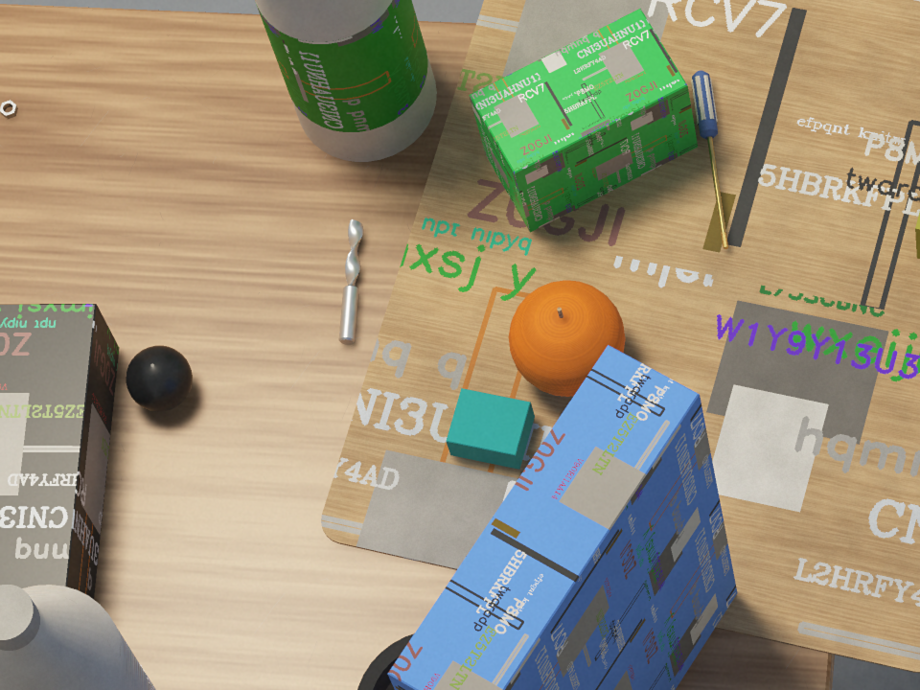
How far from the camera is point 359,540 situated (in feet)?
7.431

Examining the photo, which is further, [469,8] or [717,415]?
[469,8]

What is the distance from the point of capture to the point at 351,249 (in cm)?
233.5

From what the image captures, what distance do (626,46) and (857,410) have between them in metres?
0.255

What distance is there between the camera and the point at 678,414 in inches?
76.85

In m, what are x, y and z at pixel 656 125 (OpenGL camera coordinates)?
(0.117, 0.131, -2.291)

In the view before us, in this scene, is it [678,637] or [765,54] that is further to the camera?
[765,54]

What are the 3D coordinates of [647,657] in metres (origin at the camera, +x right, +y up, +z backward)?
(0.103, -0.172, -2.113)

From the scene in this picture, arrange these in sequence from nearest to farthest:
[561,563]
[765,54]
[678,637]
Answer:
[561,563] < [678,637] < [765,54]

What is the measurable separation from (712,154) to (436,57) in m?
0.190

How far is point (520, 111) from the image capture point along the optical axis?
2274 mm

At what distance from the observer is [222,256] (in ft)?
7.728

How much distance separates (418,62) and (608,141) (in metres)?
0.128

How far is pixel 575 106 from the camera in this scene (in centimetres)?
227.1

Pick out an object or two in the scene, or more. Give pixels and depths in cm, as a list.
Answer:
- screwdriver [708,132]: 233.2 cm
- box [585,120]: 226.6 cm

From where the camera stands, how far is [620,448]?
1.948 metres

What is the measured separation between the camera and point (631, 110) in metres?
2.265

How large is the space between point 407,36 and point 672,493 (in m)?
0.409
